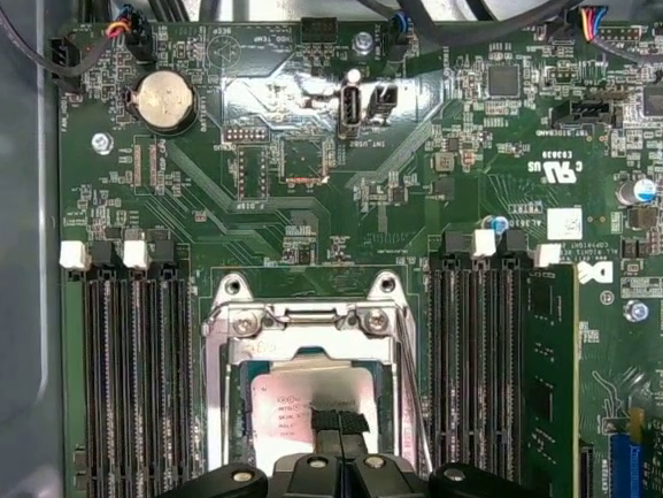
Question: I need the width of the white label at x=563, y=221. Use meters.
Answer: 0.013 m.

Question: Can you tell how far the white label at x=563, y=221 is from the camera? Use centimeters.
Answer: 17.0 cm.

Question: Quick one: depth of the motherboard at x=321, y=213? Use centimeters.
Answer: 16.9 cm.

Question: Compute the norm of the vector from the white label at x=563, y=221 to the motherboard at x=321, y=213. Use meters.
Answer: 0.091 m.

